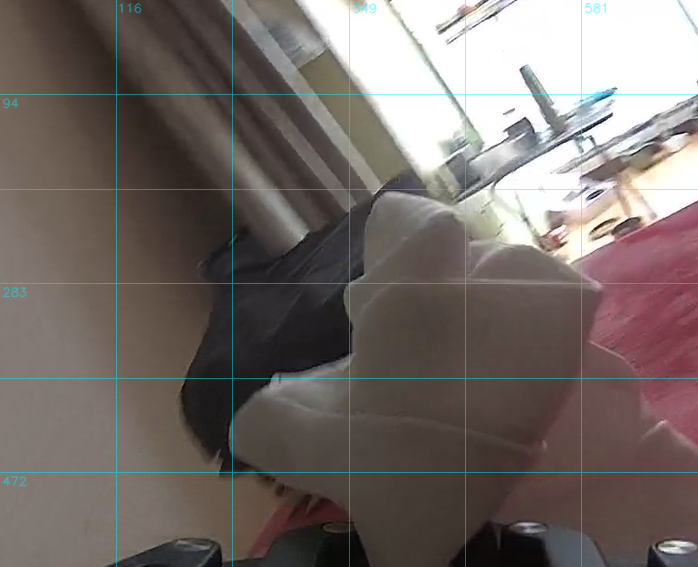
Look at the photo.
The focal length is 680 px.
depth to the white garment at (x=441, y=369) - 9.6 cm
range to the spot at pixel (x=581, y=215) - 295.6 cm
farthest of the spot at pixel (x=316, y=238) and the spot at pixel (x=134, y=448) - The spot at pixel (x=134, y=448)
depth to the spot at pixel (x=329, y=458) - 9.9 cm
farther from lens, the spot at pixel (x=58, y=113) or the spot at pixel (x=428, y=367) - The spot at pixel (x=58, y=113)
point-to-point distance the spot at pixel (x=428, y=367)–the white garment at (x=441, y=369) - 0.2 cm
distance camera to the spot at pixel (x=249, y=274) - 71.4 cm
